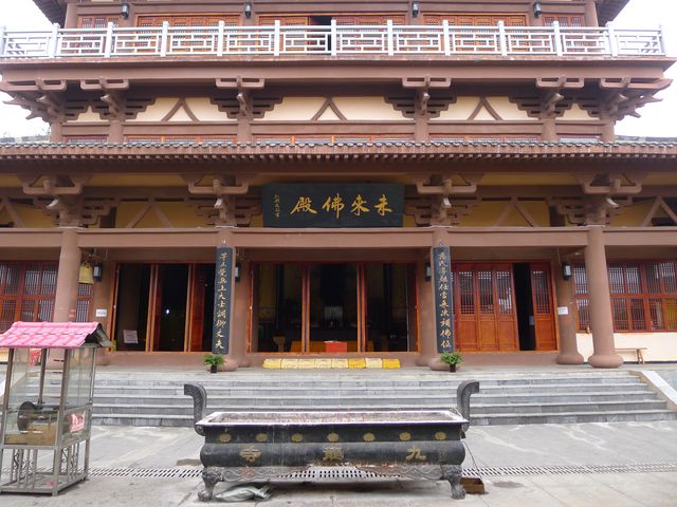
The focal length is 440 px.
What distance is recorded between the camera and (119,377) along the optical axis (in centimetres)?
887

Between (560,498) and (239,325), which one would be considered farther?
(239,325)

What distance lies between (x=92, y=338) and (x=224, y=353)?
4.66 metres

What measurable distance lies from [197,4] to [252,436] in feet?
45.1

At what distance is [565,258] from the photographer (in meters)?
11.5

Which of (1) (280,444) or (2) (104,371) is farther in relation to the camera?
(2) (104,371)

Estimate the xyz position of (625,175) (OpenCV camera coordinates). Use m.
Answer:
(6.48, -1.75, 9.98)

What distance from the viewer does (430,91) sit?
12180 mm

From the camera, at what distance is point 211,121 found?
12148mm

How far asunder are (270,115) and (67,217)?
5.70m

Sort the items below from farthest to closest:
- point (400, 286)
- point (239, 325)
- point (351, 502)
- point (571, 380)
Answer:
1. point (400, 286)
2. point (239, 325)
3. point (571, 380)
4. point (351, 502)

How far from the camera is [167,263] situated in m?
11.9

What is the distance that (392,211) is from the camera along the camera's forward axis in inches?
406

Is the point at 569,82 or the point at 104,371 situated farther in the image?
the point at 569,82

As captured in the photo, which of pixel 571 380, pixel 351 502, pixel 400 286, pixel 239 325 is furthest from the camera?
pixel 400 286

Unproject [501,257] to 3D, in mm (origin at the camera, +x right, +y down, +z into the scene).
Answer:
(4337, 98, 11750)

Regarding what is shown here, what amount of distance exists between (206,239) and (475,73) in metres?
8.24

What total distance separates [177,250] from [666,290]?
13.1 m

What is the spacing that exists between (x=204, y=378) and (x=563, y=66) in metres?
11.8

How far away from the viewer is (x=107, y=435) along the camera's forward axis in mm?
6840

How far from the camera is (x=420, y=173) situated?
9922mm

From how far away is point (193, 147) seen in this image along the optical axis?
918cm

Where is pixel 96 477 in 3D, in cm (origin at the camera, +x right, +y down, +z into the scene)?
(-274, 255, 502)
